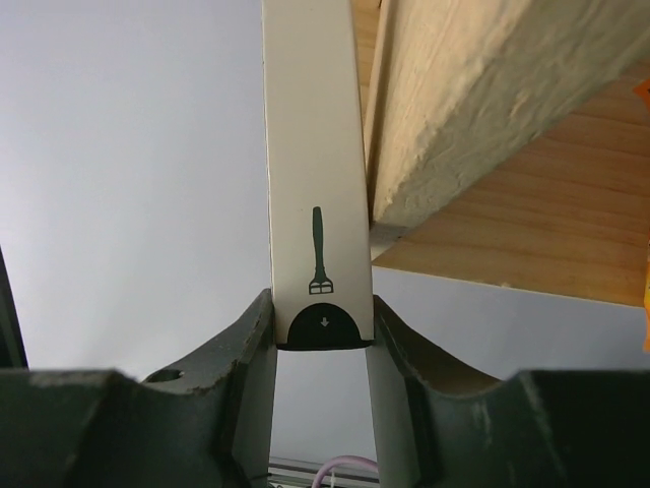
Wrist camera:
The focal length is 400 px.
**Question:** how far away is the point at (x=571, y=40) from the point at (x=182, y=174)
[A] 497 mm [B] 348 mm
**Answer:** A

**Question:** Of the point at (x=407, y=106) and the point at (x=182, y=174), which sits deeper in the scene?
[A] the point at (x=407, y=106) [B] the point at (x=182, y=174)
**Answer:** B

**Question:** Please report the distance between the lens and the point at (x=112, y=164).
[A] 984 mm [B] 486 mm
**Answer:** B

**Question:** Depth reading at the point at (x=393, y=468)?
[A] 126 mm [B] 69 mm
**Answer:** B

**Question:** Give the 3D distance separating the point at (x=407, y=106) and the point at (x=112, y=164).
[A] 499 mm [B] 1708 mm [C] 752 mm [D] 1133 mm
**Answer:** A

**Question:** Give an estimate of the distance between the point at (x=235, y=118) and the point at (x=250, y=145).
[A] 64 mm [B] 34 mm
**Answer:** B

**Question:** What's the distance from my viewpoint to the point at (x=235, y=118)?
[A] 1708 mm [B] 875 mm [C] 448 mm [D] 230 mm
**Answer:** C

